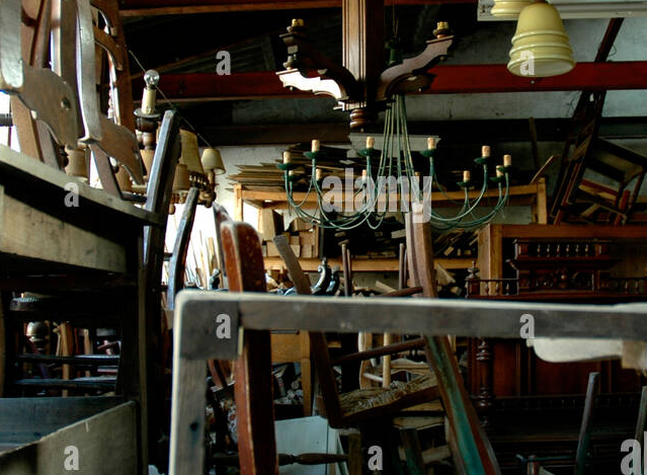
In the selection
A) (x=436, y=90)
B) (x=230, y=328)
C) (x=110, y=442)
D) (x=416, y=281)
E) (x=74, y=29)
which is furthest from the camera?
(x=436, y=90)

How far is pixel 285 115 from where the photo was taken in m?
10.5

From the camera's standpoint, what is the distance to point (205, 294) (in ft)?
2.76

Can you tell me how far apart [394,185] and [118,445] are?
569cm

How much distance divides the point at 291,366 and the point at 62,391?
11.3 ft

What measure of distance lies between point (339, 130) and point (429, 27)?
6.20 feet

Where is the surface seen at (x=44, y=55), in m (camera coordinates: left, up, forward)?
(0.93, 0.61, 2.53)

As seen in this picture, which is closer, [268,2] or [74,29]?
[74,29]

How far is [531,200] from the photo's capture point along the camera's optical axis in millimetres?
8762

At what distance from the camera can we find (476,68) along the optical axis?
6514 millimetres

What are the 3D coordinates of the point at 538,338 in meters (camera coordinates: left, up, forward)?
(-0.25, -0.12, 0.84)

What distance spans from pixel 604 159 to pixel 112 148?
727cm

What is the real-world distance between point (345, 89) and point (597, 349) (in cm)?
287

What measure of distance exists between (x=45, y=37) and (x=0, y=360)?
126 cm

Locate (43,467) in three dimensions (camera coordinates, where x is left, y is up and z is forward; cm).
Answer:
(52, -43, 142)

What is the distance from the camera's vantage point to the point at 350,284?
4158mm

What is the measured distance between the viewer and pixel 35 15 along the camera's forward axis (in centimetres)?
249

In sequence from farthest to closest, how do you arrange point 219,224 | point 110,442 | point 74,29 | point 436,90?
point 436,90 > point 74,29 > point 110,442 > point 219,224

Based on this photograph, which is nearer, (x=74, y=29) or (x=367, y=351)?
(x=74, y=29)

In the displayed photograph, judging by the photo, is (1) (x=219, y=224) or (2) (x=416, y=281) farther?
(2) (x=416, y=281)

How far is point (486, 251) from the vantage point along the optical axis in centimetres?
736

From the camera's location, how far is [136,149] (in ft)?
8.52

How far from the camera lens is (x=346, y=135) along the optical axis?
32.0 feet
